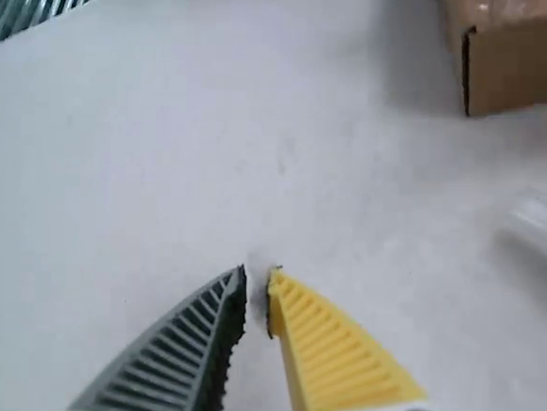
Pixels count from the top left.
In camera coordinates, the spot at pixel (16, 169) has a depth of 13.3 in.
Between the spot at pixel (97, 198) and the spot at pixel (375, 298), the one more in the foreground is the spot at pixel (375, 298).
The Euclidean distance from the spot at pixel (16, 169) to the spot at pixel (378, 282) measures 11.8 in.
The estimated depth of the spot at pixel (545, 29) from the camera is 6.5 in.
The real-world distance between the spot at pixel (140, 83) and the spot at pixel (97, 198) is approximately 4.1 in.
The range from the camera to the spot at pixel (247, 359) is 7.3 in.
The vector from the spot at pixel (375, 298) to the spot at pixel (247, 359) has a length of 2.4 in.
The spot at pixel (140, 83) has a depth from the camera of 13.1 in.
